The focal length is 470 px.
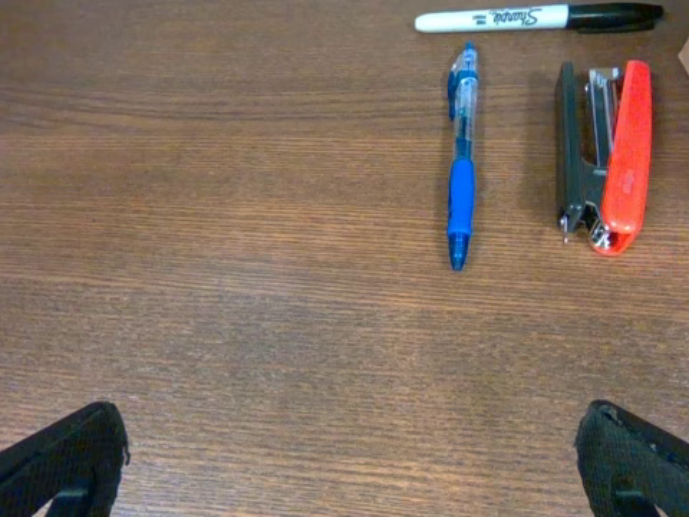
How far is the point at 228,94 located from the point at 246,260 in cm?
11.7

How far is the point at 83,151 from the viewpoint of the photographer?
27.8cm

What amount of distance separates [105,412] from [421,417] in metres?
0.122

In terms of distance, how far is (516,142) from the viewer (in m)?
0.235

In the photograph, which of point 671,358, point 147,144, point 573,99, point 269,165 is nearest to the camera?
point 671,358

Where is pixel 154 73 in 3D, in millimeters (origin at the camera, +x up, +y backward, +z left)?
(119, -302, 123)

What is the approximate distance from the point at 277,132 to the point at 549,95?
5.87 inches

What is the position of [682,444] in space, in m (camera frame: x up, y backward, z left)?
(-0.029, -0.071, -0.053)

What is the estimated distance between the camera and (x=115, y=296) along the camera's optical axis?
22.7cm

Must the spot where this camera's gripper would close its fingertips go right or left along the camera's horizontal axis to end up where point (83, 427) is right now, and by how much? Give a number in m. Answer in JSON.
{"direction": "left", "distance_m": 0.048}

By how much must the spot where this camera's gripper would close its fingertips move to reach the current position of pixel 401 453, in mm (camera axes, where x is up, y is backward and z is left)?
(-40, -80, -20)

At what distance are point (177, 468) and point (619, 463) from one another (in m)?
0.163

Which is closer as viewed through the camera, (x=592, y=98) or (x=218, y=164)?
(x=592, y=98)

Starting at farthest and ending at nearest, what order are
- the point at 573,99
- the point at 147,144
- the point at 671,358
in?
the point at 147,144, the point at 573,99, the point at 671,358

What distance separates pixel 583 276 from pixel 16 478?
19.9 cm

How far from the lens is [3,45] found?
1.123 ft

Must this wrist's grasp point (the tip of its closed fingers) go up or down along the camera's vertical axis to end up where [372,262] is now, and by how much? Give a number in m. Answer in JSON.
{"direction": "up", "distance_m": 0.032}

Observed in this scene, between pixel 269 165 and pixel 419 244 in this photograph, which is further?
pixel 269 165

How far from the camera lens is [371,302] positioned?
0.206 meters

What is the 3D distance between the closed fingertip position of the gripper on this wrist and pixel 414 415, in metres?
0.094

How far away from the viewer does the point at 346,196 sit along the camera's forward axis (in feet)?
0.771

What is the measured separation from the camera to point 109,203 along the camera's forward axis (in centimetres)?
25.6

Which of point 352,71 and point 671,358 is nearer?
point 671,358

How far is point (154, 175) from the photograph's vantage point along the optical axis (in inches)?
10.24

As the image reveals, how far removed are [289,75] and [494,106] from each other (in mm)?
123

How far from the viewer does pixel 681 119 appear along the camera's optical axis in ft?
0.744

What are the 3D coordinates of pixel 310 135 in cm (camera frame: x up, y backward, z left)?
(6.8, -25.7, 1.8)
